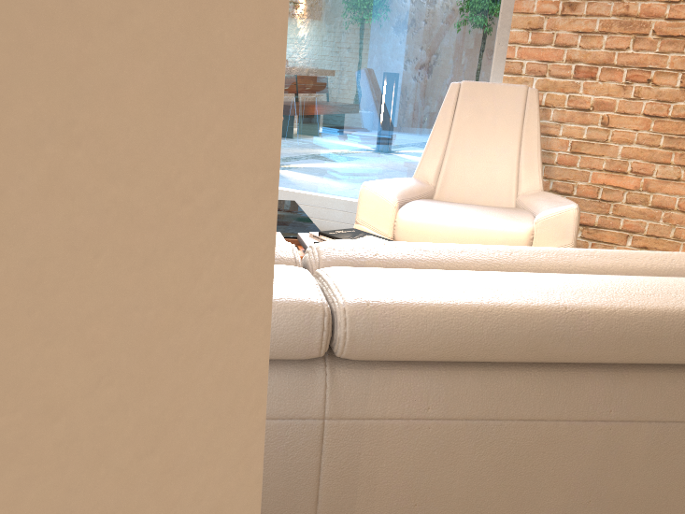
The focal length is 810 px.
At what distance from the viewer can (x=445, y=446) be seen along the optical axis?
4.00 feet

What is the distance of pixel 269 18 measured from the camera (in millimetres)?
644

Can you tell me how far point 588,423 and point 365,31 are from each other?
426 cm

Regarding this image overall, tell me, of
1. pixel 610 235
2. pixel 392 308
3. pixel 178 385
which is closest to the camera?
pixel 178 385

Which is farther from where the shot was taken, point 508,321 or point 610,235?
point 610,235

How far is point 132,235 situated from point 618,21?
14.2ft

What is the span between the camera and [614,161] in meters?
4.53

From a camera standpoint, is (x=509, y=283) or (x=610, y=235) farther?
(x=610, y=235)

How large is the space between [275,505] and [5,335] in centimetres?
80

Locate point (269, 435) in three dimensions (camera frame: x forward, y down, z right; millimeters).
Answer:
(1157, 256, -105)

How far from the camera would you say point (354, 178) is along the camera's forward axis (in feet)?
17.7

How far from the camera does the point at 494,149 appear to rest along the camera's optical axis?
4.39 metres

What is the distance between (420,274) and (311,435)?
0.31 meters

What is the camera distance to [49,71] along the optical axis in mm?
466

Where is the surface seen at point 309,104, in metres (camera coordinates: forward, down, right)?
(5.46, -0.95, -0.21)

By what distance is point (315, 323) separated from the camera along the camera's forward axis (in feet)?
3.69

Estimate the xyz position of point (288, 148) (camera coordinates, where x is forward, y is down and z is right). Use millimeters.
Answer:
(5581, -703, -361)

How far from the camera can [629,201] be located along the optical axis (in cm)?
451

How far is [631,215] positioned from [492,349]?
11.8ft

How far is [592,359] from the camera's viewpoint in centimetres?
123

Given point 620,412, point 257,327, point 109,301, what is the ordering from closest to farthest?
point 109,301 < point 257,327 < point 620,412

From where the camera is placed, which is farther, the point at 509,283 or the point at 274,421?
the point at 509,283

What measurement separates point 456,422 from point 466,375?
0.07m
